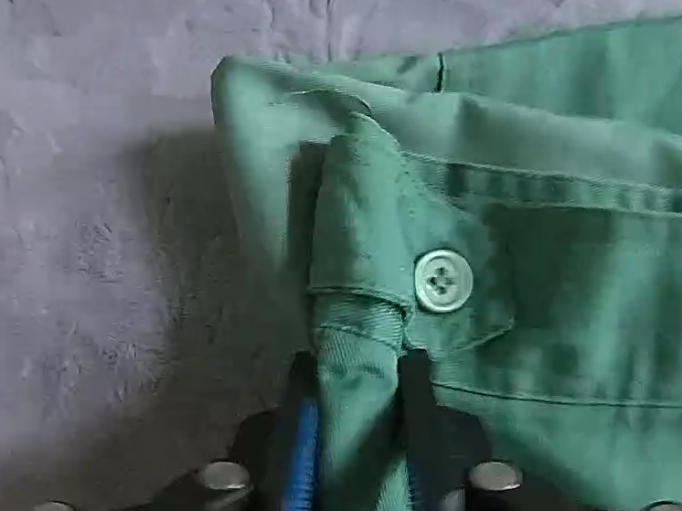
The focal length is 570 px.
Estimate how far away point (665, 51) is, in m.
0.15
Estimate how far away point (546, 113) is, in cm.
13.7
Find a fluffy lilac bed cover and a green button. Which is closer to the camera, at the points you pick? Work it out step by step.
Fluffy lilac bed cover: at (37, 9), depth ≈ 16.7 cm
Green button: at (442, 282), depth ≈ 12.2 cm
Comparison: 12.2 < 16.7
Answer: green button
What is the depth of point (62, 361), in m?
0.14
